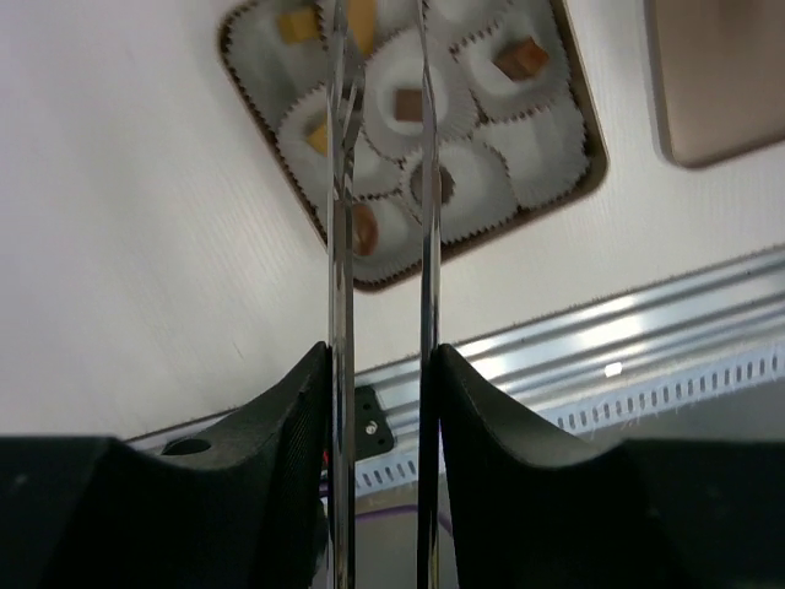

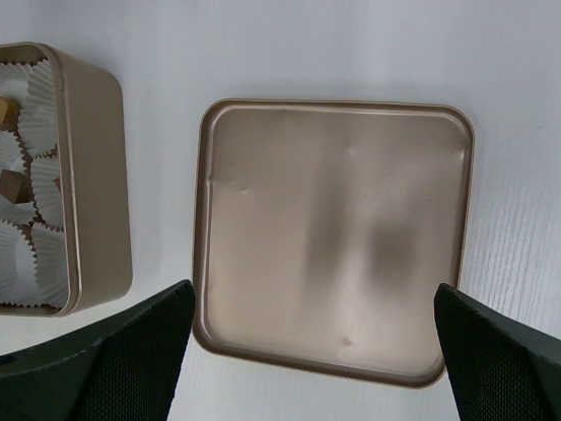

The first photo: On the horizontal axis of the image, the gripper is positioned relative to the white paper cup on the left.
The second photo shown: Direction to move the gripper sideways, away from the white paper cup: right.
